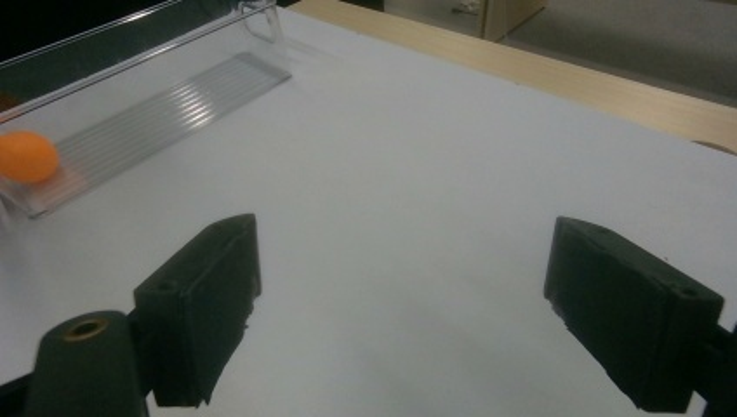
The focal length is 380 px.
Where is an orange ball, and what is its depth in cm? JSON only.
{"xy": [28, 157], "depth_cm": 28.7}
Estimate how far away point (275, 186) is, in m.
0.283
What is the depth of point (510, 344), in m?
0.190
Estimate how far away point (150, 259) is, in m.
0.247
